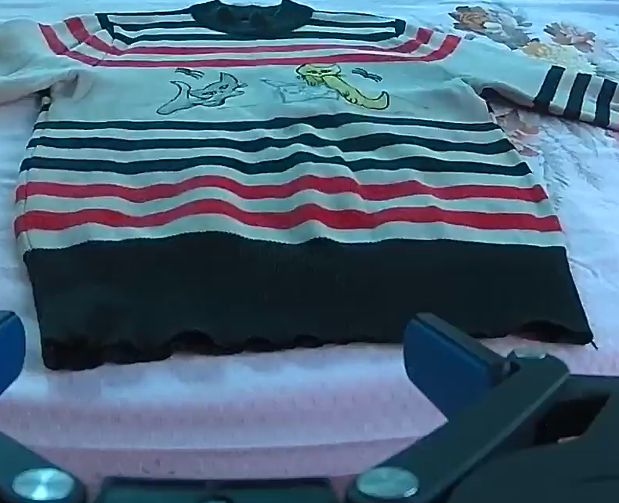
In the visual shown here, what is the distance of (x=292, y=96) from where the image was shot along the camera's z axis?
1.751 feet

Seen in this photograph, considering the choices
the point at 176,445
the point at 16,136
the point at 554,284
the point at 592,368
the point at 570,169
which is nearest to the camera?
the point at 176,445

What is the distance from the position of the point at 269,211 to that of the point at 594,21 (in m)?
0.80

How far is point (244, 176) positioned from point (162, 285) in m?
0.12

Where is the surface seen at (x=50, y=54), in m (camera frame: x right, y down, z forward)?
(-0.274, -0.209, 0.556)

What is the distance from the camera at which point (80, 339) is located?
0.930ft

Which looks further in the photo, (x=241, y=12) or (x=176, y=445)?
(x=241, y=12)

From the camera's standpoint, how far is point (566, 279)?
37.7 centimetres

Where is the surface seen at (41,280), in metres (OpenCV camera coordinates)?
(-0.154, 0.020, 0.316)

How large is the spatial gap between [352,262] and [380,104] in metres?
0.23

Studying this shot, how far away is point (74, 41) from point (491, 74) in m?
0.48

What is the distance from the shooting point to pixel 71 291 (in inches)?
12.30

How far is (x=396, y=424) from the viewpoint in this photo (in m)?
0.28

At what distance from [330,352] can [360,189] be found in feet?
0.50

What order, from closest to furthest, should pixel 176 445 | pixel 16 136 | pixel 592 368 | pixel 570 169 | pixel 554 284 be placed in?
pixel 176 445
pixel 592 368
pixel 554 284
pixel 16 136
pixel 570 169

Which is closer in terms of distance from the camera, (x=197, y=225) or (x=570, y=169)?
(x=197, y=225)

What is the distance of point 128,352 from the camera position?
0.29m

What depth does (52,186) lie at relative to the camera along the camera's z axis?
0.38m

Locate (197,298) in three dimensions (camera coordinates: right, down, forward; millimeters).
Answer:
(-63, 27, 324)

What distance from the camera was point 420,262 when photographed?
37.2 centimetres

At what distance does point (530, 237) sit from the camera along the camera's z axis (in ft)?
1.34

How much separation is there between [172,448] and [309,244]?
16.2 centimetres

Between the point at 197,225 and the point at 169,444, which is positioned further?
the point at 197,225
